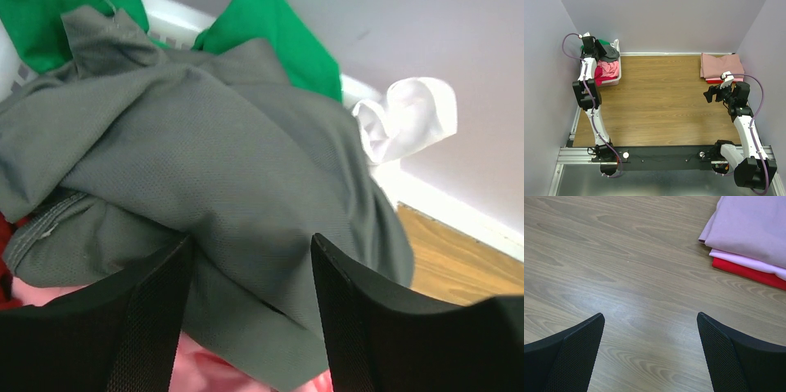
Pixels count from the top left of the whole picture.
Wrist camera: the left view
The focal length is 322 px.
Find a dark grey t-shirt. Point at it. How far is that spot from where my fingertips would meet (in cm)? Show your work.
Where the fingertips would meet: pixel (250, 240), depth ≈ 14.9 cm
Dark grey t-shirt: pixel (221, 163), depth ≈ 13.6 cm
Forward = object depth - fingertip depth = 13.6 - 14.9 = -1.3 cm
Right of the fingertips ≈ -1.2 cm
Down from the fingertips ≈ -3.4 cm
Distance = sqrt(forward^2 + right^2 + down^2) = sqrt((-1.3)^2 + (-1.2)^2 + (-3.4)^2) = 3.8 cm
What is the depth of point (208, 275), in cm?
14.0
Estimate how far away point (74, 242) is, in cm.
13.7
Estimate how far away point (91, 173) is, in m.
0.139
